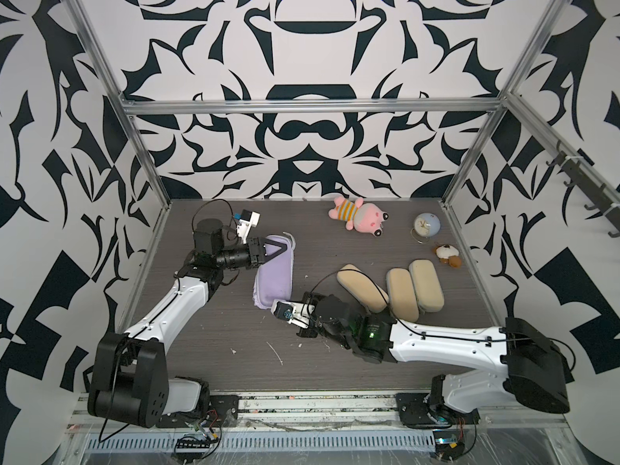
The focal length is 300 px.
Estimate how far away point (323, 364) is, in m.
0.829
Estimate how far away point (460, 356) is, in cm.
47.2
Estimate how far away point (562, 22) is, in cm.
75.3
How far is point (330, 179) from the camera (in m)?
1.205
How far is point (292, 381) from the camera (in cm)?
80.0
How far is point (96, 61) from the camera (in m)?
0.825
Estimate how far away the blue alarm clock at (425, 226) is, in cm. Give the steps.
True size ≈ 10.9 cm
Endpoints: (414, 237), (436, 215)
Apparent size = √((436 - 414)² + (237 - 215)²) = 31 px
Depth = focal length · true size / apparent size = 300 · 10.9 / 31 = 105.5 cm
